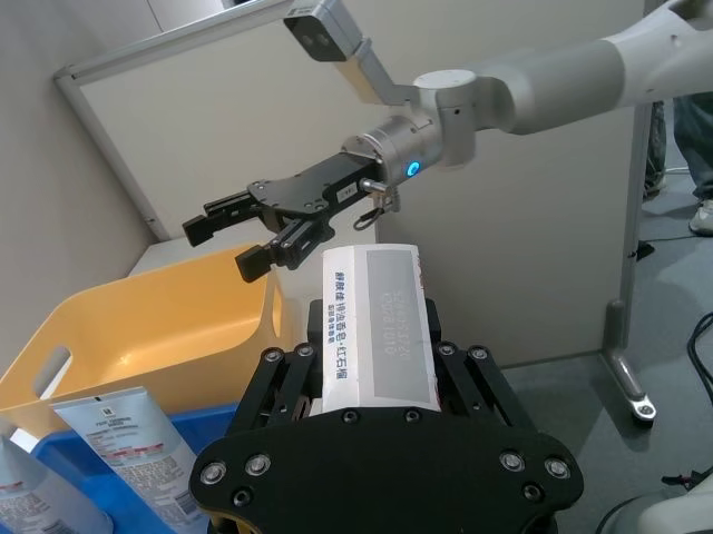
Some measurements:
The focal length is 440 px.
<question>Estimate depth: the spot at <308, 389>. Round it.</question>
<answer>14 centimetres</answer>
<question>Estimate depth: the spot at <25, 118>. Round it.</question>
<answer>62 centimetres</answer>
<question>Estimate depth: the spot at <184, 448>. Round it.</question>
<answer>35 centimetres</answer>
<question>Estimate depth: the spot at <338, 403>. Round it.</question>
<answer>13 centimetres</answer>
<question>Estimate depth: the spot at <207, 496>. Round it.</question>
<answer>9 centimetres</answer>
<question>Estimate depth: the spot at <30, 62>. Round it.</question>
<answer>65 centimetres</answer>
